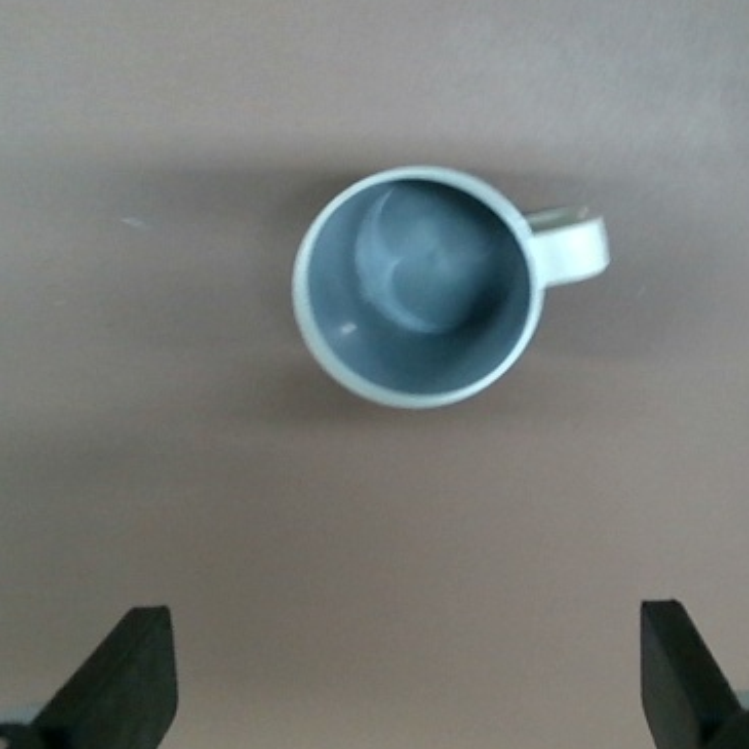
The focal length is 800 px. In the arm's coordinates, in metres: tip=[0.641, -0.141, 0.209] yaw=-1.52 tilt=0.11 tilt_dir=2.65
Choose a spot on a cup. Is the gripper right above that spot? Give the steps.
Cup: at (423, 276)
Spot straight below the gripper: (459, 361)
Offset right in the image ≈ -0.015 m
Offset up in the image ≈ 0.040 m
Image right, in the arm's axes = (cos(yaw), sin(yaw)) = (cos(-1.52), sin(-1.52)) = (0.051, -0.999)
Image up, in the arm's axes = (-sin(yaw), cos(yaw)) = (0.999, 0.051)
Move = offset right · image right + offset up · image up = -0.015 · (0.051, -0.999) + 0.040 · (0.999, 0.051) = (0.039, 0.017) m
Target = tip + move = (0.641, -0.141) + (0.039, 0.017) = (0.680, -0.124) m
Length of the move = √(0.039² + 0.017²) = 0.043 m
Lined up (within 0.02 m)? 0.043 ≥ 0.02, so no
